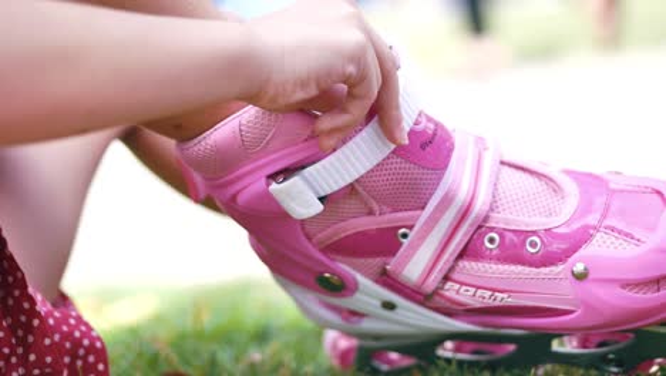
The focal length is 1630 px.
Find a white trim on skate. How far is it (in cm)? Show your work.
Position in the image: (376, 315)
Edges: (279, 284), (521, 332)
Size in the image = sqrt((521 - 279)^2 + (332 - 284)^2) = 247 px
Real size ≈ 15.0 cm
Distance from the camera = focal length * real size / size in the image = 1630 * 15.0 / 247 = 99.0 cm
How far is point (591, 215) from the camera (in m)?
0.965
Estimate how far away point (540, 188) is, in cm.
98.8
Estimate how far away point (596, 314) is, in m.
0.947
